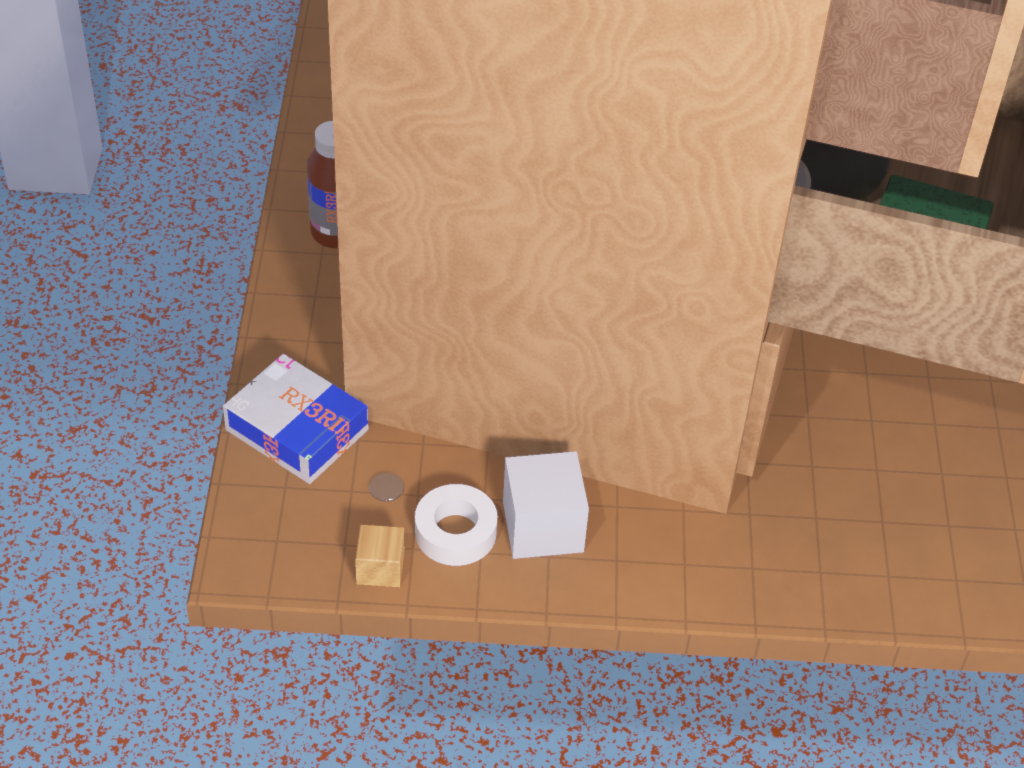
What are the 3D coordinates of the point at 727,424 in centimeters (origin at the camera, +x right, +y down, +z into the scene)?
(15.1, 2.8, 131.9)

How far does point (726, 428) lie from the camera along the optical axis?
132.2cm

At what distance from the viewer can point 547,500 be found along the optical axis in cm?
132.7

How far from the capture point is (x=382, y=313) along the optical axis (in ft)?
4.40

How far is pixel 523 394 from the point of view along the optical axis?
1361 millimetres

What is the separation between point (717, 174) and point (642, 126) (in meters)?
0.06

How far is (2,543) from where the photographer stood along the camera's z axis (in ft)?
7.81

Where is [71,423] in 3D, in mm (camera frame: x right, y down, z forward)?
(-588, 53, 2513)

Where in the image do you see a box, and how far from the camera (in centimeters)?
(296, 418), 139.7 centimeters

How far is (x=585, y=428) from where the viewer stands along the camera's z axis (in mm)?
1368

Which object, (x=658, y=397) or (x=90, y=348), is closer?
(x=658, y=397)

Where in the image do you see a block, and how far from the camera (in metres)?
(380, 555), 1.316 metres

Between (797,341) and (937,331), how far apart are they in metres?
0.28

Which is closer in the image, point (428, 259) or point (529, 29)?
point (529, 29)

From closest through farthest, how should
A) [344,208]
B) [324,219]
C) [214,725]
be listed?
[344,208]
[324,219]
[214,725]

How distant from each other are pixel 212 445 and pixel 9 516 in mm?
276

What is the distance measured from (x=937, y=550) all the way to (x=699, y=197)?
36.8cm

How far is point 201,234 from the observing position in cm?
275.8

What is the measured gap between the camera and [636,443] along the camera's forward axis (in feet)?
4.47
